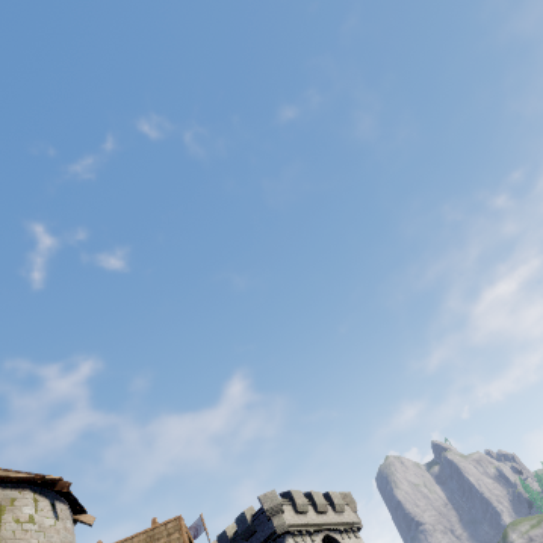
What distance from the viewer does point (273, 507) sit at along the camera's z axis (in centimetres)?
3398

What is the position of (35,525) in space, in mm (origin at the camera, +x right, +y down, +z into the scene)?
(-6432, 7120, 12379)

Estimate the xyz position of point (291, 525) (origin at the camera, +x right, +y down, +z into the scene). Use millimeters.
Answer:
(1479, 19483, 33678)

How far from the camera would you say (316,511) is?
36.8 m

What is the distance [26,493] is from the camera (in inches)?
509

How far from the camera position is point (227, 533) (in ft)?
117

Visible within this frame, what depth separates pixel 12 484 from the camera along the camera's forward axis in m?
12.9

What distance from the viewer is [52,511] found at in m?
13.2

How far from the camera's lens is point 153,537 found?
38.3ft

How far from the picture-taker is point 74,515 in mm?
14978

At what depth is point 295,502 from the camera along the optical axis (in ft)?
116
